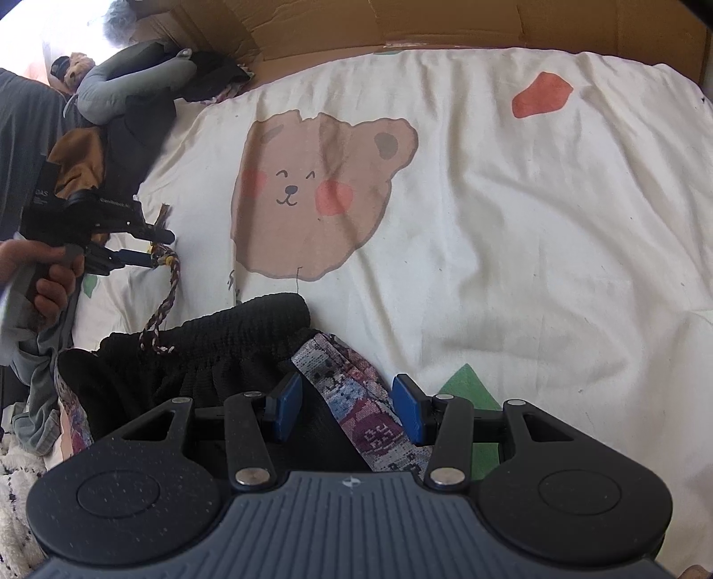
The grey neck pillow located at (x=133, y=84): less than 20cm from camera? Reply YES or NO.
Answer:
NO
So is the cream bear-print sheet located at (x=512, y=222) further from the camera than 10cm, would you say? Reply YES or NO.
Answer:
YES
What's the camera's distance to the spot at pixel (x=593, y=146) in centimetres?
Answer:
18.5cm
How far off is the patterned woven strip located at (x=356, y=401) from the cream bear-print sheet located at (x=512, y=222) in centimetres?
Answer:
14.9cm
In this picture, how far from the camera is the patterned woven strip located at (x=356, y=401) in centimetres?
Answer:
17.9cm
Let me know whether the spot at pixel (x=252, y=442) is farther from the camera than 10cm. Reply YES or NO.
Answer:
NO
